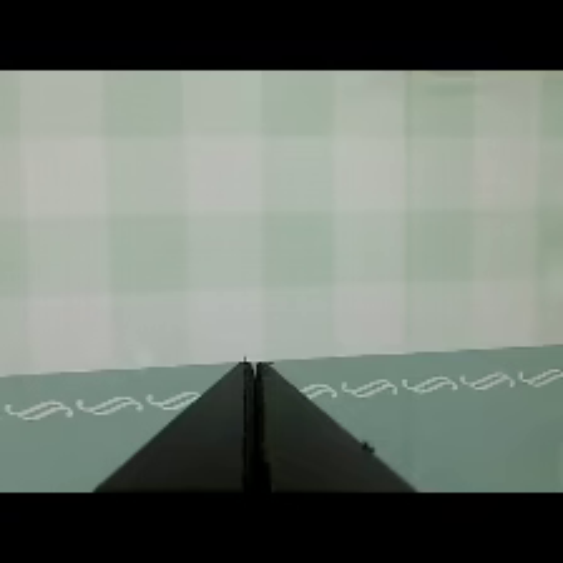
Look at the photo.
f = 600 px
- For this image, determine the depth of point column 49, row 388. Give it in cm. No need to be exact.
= 30
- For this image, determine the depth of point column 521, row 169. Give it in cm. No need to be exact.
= 33
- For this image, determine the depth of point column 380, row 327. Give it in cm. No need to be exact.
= 33
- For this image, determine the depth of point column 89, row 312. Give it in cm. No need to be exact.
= 30
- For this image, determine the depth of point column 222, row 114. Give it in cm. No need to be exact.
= 30
